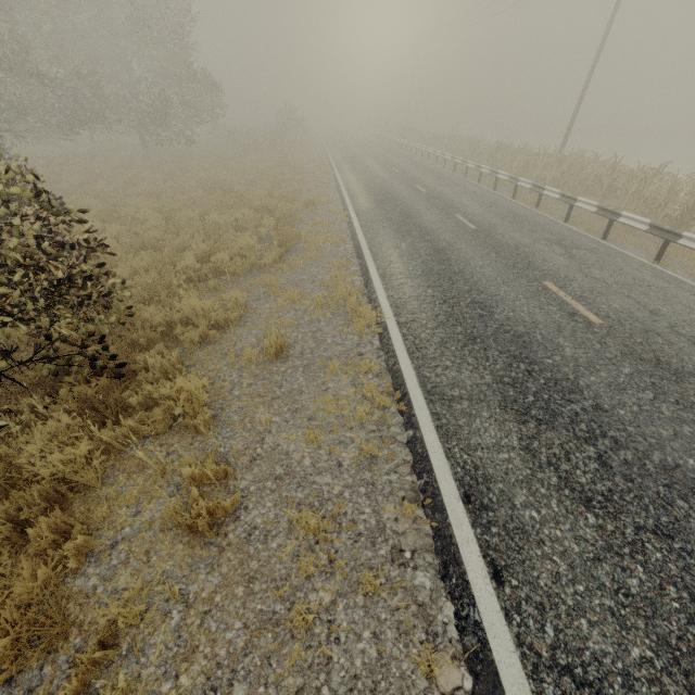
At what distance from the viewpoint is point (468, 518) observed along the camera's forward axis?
3.27 m

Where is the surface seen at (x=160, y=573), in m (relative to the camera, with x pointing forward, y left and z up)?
(2.99, 1.61, -1.95)

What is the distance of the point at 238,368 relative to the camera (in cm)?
536

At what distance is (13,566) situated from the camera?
10.4 ft

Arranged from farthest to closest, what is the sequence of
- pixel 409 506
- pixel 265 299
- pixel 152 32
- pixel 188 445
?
pixel 152 32, pixel 265 299, pixel 188 445, pixel 409 506

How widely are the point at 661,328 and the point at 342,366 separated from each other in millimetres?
5598

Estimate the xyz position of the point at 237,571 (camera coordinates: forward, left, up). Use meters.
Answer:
(3.01, 0.96, -1.94)

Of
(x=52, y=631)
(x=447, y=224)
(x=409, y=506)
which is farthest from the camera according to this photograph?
(x=447, y=224)

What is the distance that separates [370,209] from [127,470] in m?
11.9

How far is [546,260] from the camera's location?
28.6 feet

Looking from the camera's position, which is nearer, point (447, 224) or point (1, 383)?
point (1, 383)

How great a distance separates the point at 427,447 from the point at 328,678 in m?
2.19

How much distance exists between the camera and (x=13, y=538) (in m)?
3.28

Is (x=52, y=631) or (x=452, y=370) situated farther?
(x=452, y=370)

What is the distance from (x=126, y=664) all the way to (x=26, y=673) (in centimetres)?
70

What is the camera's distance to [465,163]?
2030cm

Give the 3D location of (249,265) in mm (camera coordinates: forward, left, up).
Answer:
(8359, 2364, 1972)

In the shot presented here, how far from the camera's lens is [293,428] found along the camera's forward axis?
4371 millimetres

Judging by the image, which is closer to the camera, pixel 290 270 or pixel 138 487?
pixel 138 487

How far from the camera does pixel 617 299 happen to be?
6.95 m

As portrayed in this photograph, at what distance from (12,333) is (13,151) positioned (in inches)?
1234

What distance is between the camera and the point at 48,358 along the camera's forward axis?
13.6 feet
